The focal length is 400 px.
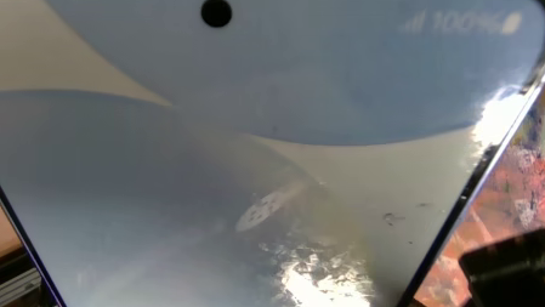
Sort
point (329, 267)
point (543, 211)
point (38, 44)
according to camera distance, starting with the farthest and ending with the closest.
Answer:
1. point (543, 211)
2. point (329, 267)
3. point (38, 44)

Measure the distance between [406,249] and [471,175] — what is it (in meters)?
0.018

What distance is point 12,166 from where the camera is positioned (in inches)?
2.45

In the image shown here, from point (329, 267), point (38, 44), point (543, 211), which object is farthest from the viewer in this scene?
point (543, 211)

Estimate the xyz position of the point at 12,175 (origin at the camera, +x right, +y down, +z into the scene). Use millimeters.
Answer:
(-45, 4, 63)

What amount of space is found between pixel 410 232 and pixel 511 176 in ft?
3.262

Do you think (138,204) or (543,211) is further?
(543,211)

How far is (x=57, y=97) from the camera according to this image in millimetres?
56

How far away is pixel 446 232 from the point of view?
0.074 m

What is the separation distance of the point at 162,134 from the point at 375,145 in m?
0.033

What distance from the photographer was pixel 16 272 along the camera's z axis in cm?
28.0

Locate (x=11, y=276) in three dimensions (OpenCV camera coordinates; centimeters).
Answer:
(-19.9, 9.4, 27.7)

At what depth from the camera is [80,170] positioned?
64 millimetres

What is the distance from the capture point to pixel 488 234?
1.032 m

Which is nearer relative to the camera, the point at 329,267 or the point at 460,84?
the point at 460,84

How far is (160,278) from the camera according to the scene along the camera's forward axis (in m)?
0.080

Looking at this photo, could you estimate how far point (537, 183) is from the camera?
0.897 meters

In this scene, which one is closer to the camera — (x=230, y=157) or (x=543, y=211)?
(x=230, y=157)

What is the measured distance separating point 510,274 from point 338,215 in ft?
1.047

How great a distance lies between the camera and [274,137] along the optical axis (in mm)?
61

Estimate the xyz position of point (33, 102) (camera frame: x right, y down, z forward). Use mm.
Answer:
(-36, -8, 56)

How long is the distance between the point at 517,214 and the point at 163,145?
3.521 feet
